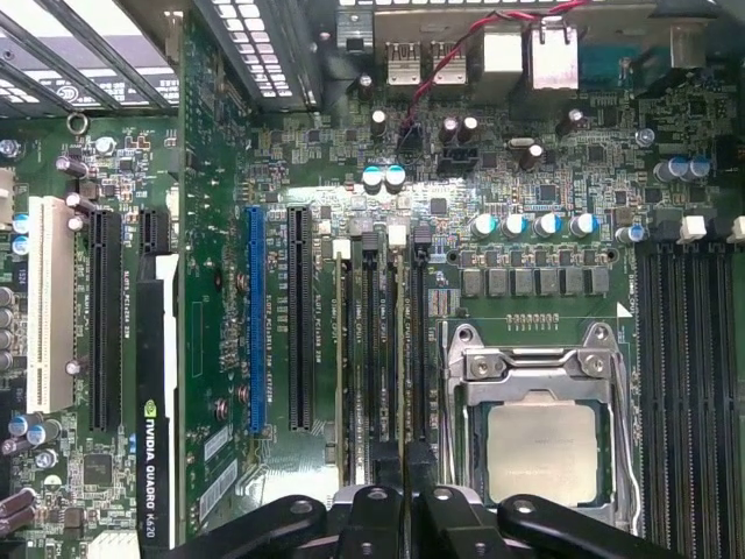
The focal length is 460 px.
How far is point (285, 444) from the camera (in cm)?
19.1
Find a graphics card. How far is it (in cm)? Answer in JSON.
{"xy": [156, 384], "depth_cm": 12.3}
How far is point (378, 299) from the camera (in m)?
0.192
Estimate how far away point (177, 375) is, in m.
0.123
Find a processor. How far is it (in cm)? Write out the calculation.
Pixel: (548, 448)
Edges: (487, 448), (597, 448)
Size in the image = 597 - 487 = 110 px
Actual size ≈ 4.4 cm
Depth = focal length × actual size / size in the image = 460 × 4.4 / 110 = 18.4 cm
